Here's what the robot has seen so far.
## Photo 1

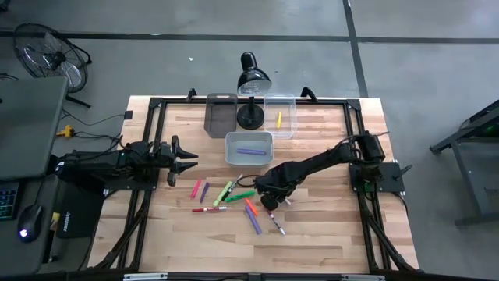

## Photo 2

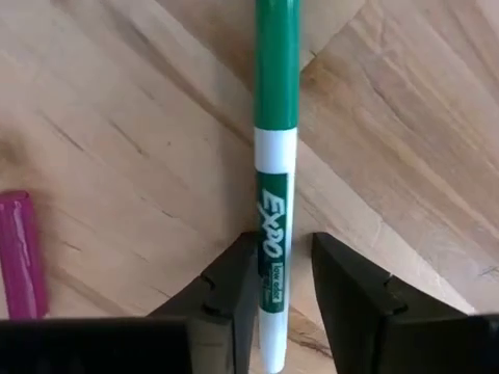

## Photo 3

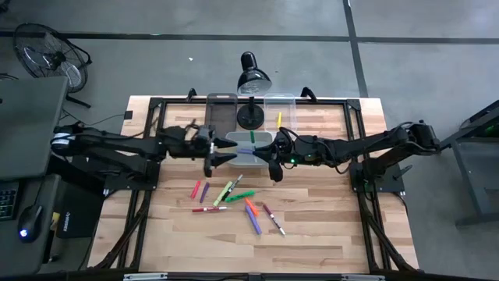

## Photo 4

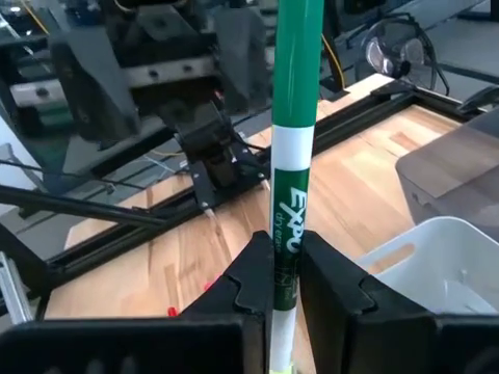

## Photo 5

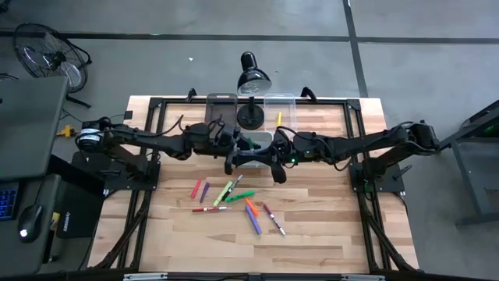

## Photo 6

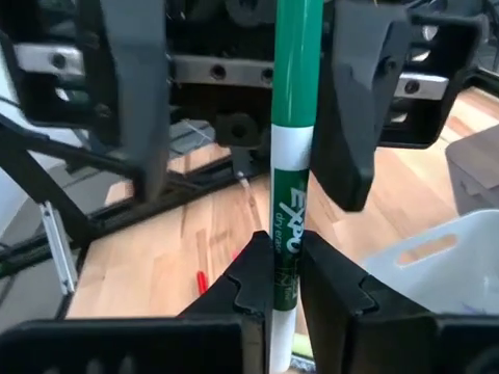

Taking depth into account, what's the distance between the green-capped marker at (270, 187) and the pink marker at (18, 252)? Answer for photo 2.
6.7 centimeters.
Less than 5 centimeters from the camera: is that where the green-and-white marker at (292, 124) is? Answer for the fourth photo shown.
Nope.
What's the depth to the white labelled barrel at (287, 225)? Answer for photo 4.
9.5 centimeters.
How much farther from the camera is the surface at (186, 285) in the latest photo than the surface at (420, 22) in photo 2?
38.7 centimeters.
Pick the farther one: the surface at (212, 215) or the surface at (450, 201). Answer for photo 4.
The surface at (212, 215).
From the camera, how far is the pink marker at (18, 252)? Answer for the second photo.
8.6 centimeters.
